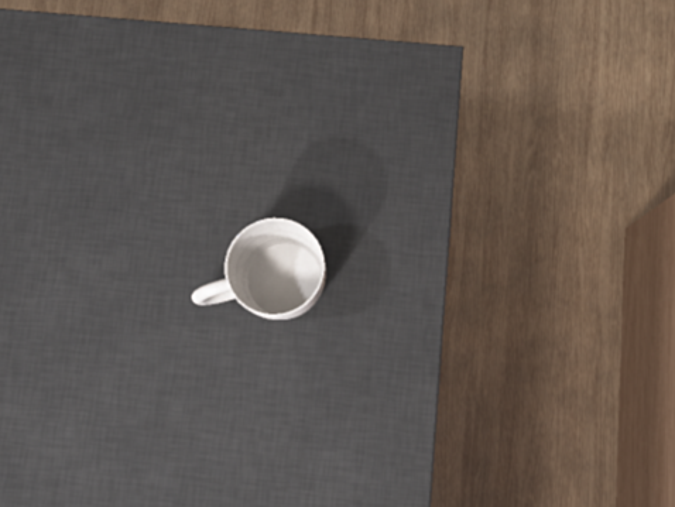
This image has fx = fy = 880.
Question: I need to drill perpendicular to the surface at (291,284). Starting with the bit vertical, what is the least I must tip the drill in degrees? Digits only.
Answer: 0

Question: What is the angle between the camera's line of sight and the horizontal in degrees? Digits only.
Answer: 80

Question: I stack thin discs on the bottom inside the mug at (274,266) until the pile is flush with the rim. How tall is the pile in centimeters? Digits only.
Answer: 7.3

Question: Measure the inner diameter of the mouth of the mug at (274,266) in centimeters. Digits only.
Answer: 7.5

